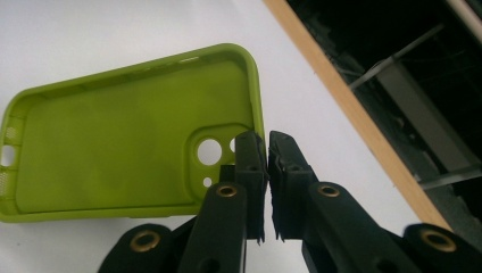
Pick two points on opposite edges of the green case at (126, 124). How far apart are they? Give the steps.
Actual size ≈ 6.7 cm
Opposite edges: (121, 68), (136, 216)
Apparent size = √((136 - 121)² + (216 - 68)²) = 149 px
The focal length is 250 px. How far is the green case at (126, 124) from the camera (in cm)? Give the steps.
Distance = focal length × actual size / apparent size = 250 × 6.7 / 149 = 11.2 cm
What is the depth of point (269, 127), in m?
0.28
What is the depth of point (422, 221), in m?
0.38
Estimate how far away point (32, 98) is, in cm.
14.2
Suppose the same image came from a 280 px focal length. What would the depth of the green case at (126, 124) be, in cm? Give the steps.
Distance = focal length × actual size / apparent size = 280 × 6.7 / 149 = 12.6 cm
